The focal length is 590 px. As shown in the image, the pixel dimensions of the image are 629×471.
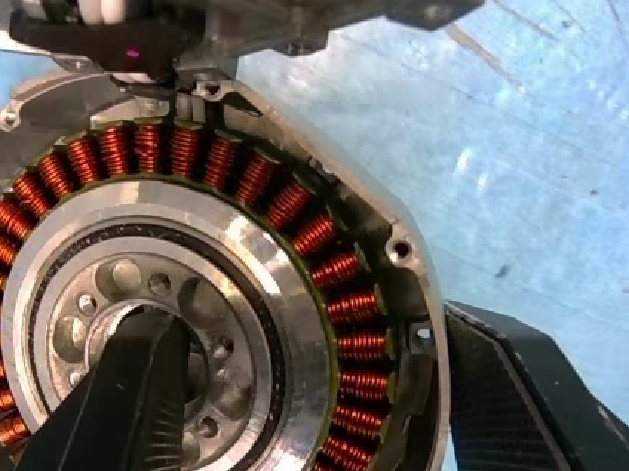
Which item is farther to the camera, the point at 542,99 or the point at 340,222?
the point at 542,99

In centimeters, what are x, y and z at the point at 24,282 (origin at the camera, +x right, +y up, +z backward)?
(-5.1, -0.8, -9.8)

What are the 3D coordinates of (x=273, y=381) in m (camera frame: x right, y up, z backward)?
(-0.007, -0.024, -0.093)

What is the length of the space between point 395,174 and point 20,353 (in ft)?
0.28

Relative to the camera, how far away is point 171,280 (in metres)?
0.09

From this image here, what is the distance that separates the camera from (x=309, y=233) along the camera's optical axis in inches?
3.58

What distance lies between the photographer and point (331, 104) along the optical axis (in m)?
0.13

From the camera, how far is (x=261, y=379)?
0.09 metres

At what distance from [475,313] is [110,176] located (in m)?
0.07

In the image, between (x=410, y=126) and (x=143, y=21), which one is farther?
(x=410, y=126)

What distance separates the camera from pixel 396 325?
94 millimetres

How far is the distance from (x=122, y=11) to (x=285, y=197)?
0.04 m

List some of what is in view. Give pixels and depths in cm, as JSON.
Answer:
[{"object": "motor housing", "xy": [355, 360], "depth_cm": 9.5}]

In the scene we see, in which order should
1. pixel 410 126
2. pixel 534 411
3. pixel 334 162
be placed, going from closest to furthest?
pixel 534 411 → pixel 334 162 → pixel 410 126

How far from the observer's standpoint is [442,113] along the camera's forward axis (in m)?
0.13

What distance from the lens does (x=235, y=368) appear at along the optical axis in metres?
0.09

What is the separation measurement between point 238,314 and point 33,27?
0.05 m

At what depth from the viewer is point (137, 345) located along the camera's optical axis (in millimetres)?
82
